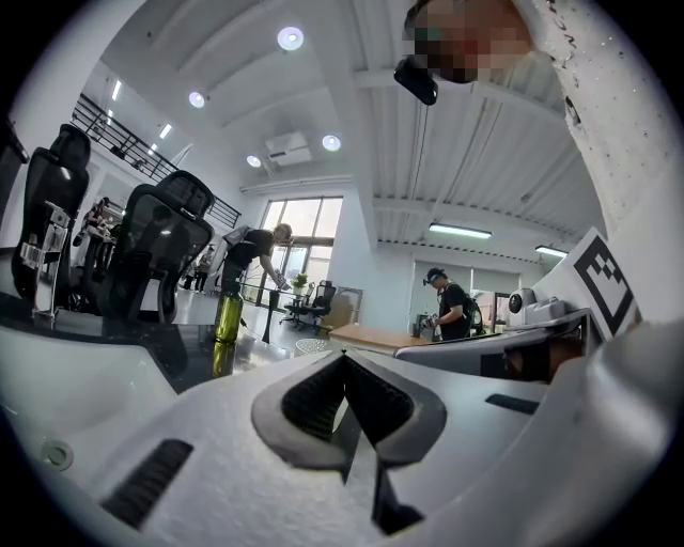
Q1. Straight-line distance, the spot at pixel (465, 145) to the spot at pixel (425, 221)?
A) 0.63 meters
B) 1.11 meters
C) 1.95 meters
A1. C

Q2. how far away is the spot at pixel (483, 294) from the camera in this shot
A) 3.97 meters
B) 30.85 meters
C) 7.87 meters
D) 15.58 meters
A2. A

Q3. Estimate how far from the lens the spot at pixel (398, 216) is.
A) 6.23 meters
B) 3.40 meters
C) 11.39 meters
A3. B

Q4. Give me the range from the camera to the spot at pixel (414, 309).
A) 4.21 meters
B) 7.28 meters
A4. A

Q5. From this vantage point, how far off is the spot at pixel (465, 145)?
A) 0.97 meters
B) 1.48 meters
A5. B

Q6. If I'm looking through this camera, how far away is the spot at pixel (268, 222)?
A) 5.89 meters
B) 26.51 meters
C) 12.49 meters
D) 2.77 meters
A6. A

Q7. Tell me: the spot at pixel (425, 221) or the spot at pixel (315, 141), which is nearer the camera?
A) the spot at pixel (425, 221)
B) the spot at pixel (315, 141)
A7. A

